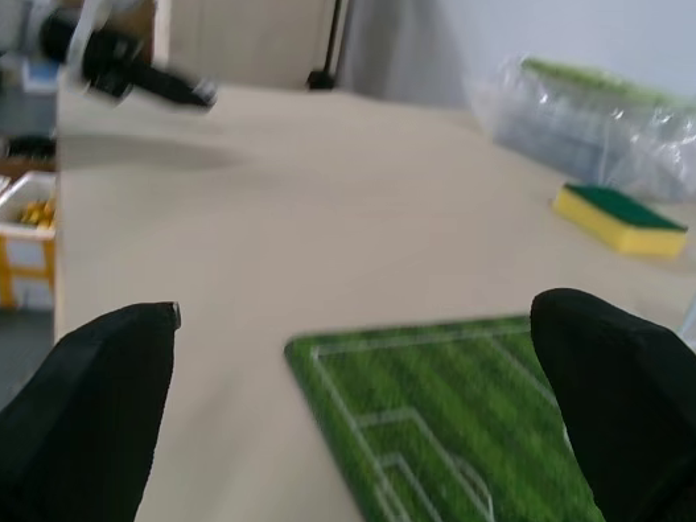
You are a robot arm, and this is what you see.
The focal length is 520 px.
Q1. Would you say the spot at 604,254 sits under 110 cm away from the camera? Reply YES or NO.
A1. YES

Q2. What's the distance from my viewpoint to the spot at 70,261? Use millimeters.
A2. approximately 280 mm

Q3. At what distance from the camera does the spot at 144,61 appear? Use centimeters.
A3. approximately 46.1 cm

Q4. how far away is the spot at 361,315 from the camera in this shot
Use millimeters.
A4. approximately 286 mm

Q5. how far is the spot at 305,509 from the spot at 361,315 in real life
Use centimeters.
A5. approximately 13.0 cm

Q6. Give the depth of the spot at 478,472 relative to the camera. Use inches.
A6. approximately 7.7 in

